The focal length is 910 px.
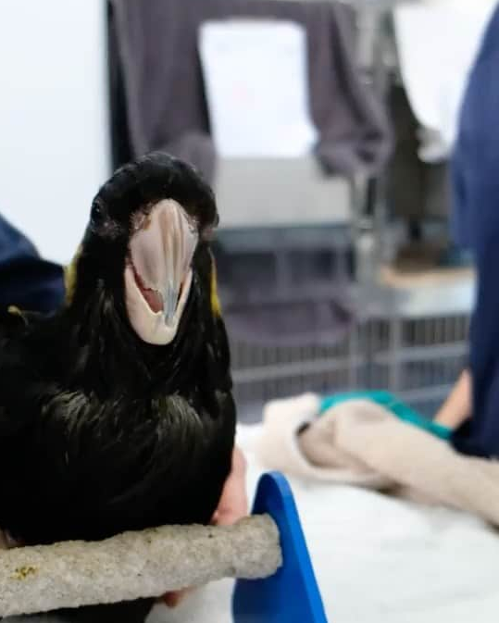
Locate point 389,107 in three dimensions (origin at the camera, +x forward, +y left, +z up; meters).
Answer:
(1.50, -0.23, 0.34)

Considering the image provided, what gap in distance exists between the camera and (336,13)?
137 cm

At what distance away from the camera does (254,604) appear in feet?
1.59

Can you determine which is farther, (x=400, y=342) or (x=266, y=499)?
(x=400, y=342)

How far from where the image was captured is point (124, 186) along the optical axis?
388mm

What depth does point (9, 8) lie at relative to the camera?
111cm

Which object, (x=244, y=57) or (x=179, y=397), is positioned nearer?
(x=179, y=397)

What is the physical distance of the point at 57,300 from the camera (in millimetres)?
577

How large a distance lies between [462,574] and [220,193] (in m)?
0.78

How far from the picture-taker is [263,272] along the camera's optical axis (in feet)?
4.53

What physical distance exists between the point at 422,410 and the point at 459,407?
660 mm

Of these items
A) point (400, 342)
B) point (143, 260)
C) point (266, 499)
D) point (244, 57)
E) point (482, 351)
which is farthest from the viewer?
point (400, 342)

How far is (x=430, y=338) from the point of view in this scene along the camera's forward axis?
164 centimetres

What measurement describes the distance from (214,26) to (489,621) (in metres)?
0.97

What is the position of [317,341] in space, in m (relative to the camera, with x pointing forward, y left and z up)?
(1.41, -0.11, -0.05)

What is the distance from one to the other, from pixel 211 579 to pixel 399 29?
3.81ft

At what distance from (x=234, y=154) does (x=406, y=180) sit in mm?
384

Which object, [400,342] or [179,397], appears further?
[400,342]

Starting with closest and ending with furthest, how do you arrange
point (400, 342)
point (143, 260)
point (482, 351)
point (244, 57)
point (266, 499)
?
1. point (143, 260)
2. point (266, 499)
3. point (482, 351)
4. point (244, 57)
5. point (400, 342)

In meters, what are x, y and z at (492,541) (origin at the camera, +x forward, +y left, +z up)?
(0.65, -0.17, -0.16)

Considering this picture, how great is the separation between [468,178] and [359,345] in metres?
0.73

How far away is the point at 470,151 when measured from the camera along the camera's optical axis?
0.81 metres

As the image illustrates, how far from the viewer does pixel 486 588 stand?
582 millimetres
